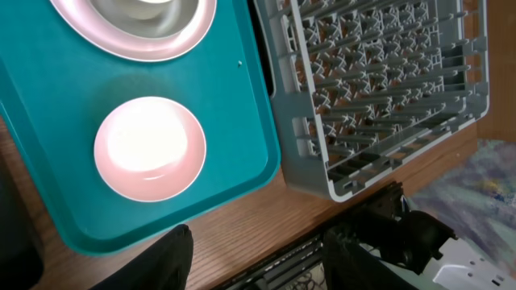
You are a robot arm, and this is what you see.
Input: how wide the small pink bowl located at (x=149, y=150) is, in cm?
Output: 12.1
